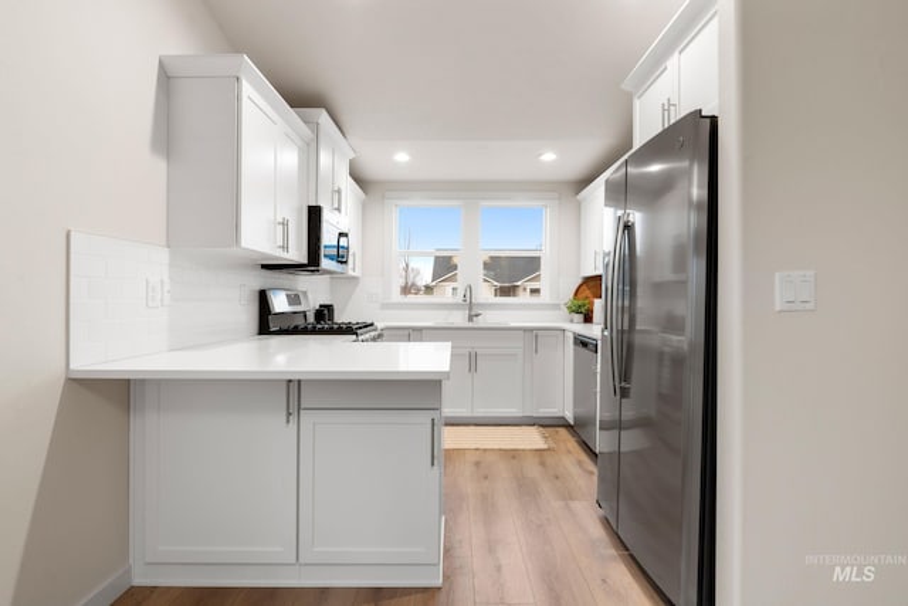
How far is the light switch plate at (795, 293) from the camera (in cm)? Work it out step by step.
Endpoints: (774, 291), (816, 291)
Physical size ≈ 12.4 cm
Apparent size = 816 - 774 = 42 px
Focal length ≈ 490 px
Depth = focal length · physical size / apparent size = 490 · 12.4 / 42 = 144.7 cm
